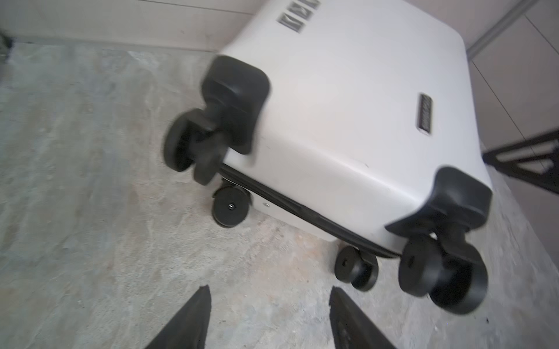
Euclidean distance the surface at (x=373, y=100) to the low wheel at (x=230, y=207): 0.229 metres
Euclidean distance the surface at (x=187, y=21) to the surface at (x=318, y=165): 0.473 metres
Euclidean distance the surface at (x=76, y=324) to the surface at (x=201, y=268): 0.161 metres
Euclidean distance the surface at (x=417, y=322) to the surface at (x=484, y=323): 0.150 metres
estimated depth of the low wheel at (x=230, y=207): 0.307 metres
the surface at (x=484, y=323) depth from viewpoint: 0.371 metres
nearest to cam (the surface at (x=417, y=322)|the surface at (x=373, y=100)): the surface at (x=373, y=100)
